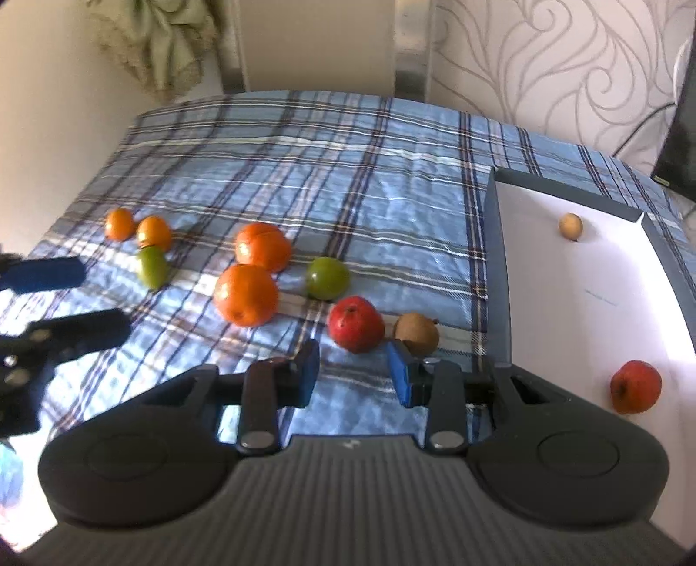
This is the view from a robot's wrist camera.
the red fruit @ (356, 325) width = 3 centimetres
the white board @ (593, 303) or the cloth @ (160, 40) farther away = the cloth
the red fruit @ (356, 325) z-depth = 17 centimetres
